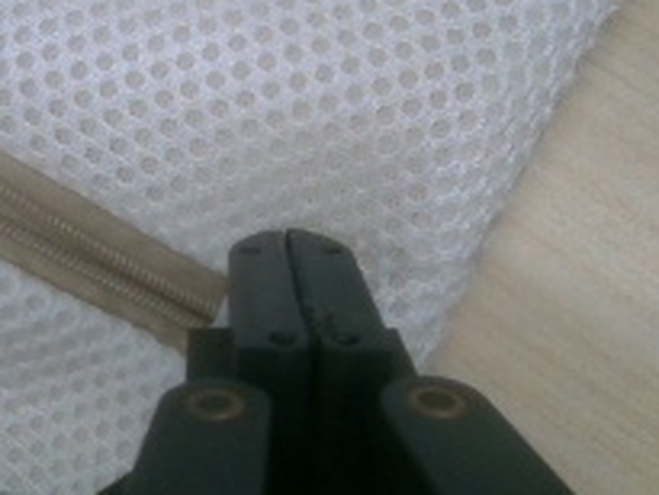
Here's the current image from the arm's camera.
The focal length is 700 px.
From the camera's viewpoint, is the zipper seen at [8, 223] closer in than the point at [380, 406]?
No.
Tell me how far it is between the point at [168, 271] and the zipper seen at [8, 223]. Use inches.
1 in.
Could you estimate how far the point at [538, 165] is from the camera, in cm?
12 cm.
